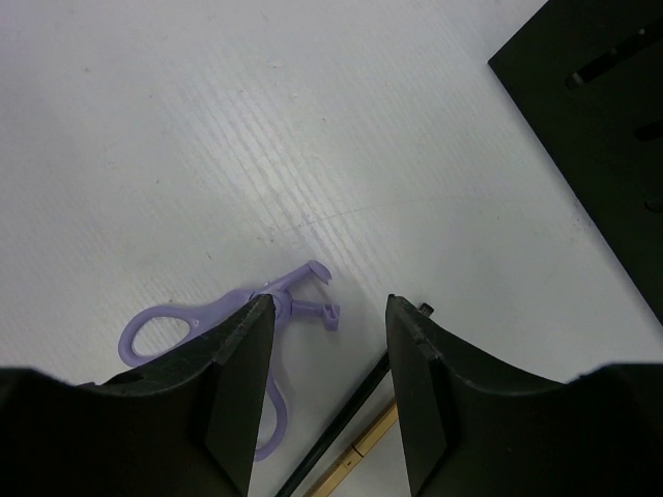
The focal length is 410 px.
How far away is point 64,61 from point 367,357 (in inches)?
7.68

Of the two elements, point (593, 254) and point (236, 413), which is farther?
point (593, 254)

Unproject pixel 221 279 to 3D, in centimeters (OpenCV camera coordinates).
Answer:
(-4.9, 1.5, 18.8)

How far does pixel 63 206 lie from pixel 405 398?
0.551 ft

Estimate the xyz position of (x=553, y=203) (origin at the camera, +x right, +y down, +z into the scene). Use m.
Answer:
(0.114, -0.022, 0.205)

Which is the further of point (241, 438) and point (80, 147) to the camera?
point (80, 147)

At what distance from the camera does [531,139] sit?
205 millimetres

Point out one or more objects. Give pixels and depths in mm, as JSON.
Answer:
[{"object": "lilac scissors", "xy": [294, 279], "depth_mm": 189}, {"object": "black organizer", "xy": [591, 124], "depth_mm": 171}, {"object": "black pencil", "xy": [352, 409], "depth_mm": 189}]

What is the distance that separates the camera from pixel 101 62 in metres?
0.18

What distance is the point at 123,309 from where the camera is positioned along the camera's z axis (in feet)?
0.60

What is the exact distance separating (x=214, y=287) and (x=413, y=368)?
11.6 cm

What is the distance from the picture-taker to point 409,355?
0.334ft

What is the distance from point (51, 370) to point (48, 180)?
0.277 ft

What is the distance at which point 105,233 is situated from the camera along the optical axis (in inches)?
7.21

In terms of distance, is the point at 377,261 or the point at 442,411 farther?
the point at 377,261

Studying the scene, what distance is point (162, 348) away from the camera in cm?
18.4

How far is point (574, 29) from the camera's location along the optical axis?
0.496ft

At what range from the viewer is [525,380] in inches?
2.85
